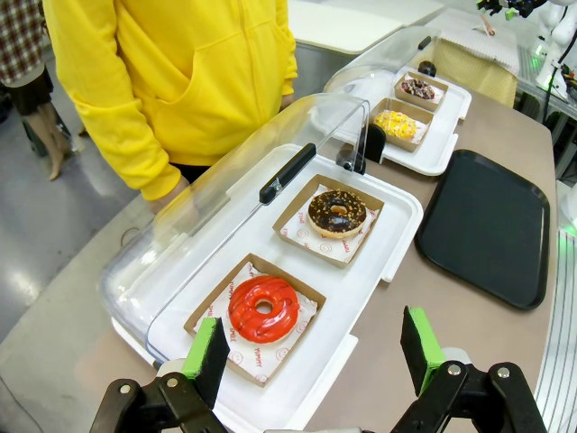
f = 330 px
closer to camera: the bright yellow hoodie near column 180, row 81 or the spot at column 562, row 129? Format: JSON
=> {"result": "bright yellow hoodie near column 180, row 81"}
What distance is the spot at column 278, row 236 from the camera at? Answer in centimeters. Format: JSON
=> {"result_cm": 51.5}
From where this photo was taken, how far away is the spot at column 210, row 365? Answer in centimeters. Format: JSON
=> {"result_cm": 11.0}
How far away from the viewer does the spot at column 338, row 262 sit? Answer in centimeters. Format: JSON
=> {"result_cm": 46.3}
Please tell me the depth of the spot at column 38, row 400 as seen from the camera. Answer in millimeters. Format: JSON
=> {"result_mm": 1024}
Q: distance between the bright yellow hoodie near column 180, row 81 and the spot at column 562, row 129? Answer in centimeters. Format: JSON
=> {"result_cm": 165.5}
